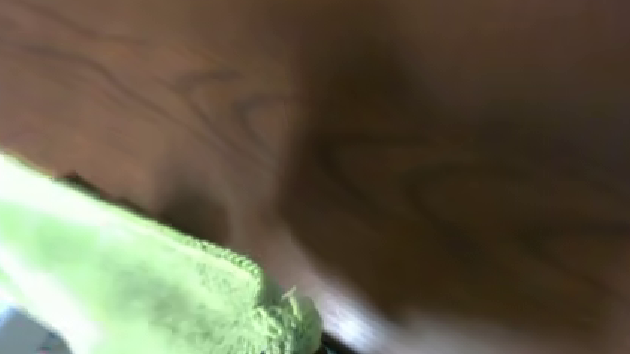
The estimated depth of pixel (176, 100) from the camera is 22.4 in.
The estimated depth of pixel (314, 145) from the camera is 18.9 in.
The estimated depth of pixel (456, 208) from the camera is 16.2 in.
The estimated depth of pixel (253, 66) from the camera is 20.6 in.
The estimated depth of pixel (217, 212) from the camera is 20.6 in.
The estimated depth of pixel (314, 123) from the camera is 19.0 in.
